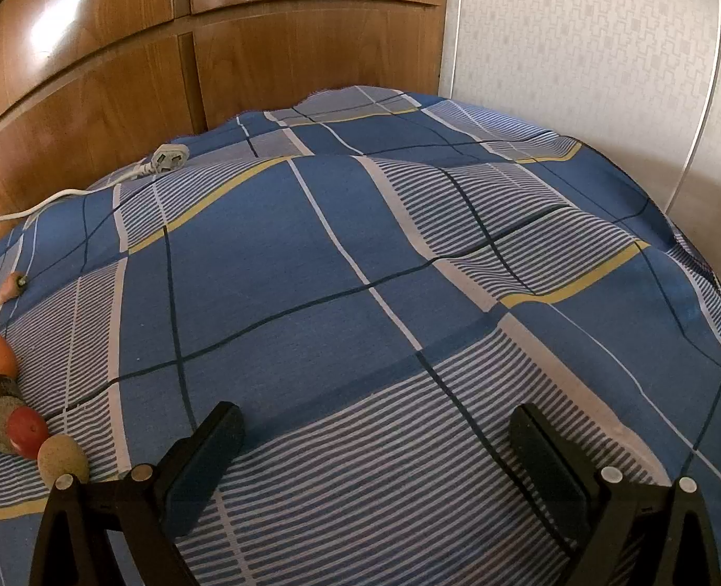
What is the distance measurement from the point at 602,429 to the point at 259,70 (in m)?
0.468

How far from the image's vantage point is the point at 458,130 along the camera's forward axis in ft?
1.024

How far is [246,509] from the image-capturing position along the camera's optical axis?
3.25 inches

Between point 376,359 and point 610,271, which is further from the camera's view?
point 610,271

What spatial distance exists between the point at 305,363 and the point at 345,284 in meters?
0.046

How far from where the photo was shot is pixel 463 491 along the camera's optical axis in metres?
0.087

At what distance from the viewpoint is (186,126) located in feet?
1.083

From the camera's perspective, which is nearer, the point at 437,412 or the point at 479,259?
the point at 437,412

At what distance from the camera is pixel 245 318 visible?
0.140m

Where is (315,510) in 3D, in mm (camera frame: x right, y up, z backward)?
(-15, -68, -84)

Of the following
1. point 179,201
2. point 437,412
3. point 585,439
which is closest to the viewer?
point 585,439

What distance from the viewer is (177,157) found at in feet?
0.809

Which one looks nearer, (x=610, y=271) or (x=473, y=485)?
(x=473, y=485)

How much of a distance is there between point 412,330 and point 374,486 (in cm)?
6.6

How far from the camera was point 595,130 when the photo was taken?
10.76 inches

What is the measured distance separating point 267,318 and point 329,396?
0.158 ft

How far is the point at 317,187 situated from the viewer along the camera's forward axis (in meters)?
0.182

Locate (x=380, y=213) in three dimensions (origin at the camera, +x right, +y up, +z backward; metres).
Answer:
(0.011, 0.045, -0.179)

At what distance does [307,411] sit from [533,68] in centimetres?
46.7

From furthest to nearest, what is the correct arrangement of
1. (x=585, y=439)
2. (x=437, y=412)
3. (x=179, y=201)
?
(x=179, y=201)
(x=437, y=412)
(x=585, y=439)

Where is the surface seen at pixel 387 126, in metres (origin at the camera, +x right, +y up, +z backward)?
(0.027, 0.177, -0.309)

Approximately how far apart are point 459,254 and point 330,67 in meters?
0.370

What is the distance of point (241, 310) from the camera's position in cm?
14.3
